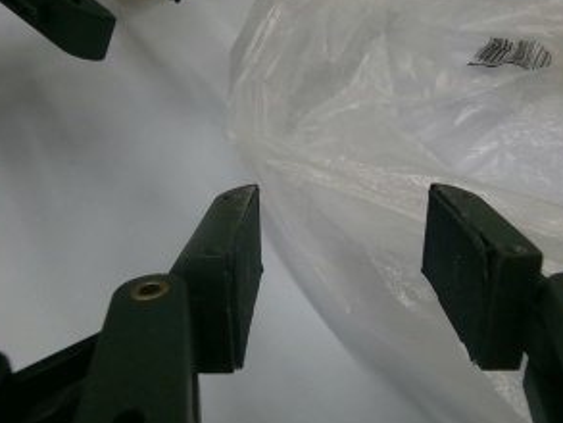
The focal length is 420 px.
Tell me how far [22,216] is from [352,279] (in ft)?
0.543

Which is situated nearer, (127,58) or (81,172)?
(81,172)

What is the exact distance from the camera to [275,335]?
0.152m

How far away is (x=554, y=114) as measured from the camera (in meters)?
0.167

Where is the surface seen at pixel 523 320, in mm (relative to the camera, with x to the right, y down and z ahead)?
(43, 20, 71)

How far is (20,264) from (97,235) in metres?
0.037

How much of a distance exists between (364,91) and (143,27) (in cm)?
16.4

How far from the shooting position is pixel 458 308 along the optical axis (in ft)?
0.273

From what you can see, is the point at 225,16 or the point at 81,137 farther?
the point at 225,16

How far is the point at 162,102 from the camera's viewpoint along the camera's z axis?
23.6 cm

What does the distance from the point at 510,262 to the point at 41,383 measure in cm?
7.9

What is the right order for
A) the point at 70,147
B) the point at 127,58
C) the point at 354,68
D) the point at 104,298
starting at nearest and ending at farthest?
the point at 104,298
the point at 354,68
the point at 70,147
the point at 127,58

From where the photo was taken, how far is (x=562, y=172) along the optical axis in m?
0.154

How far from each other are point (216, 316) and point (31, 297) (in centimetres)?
14.7

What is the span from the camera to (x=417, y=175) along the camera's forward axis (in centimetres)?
17.1

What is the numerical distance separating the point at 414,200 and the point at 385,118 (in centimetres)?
4.7

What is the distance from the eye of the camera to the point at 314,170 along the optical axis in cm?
18.7

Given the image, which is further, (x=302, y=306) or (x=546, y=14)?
(x=546, y=14)

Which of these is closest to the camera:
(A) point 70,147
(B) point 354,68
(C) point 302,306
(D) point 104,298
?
(C) point 302,306

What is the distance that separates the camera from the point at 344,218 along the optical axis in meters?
0.170

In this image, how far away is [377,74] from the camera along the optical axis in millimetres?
202

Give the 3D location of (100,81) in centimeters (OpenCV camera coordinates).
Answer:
(-10.7, -7.8, 25.8)

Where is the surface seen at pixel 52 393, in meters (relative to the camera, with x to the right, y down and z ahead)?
(-0.036, 0.028, 0.069)
